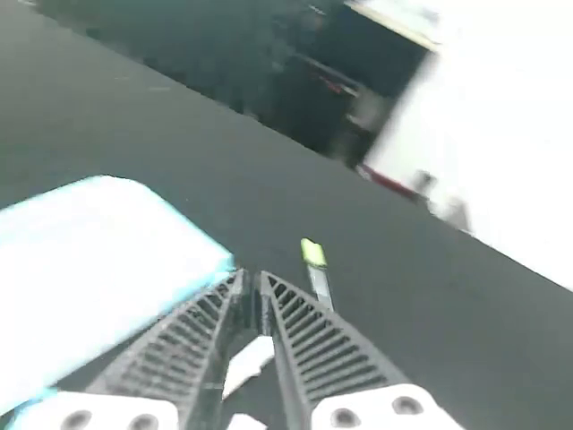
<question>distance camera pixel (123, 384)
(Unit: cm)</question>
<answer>About 8.0 cm.</answer>
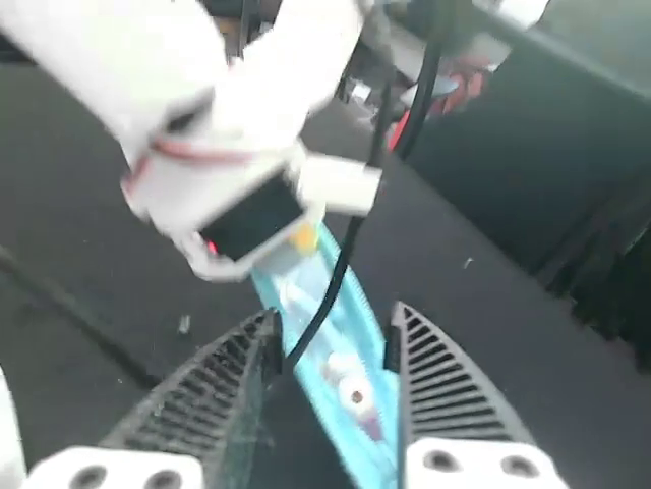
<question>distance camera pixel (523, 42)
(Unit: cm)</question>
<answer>About 63.4 cm.</answer>
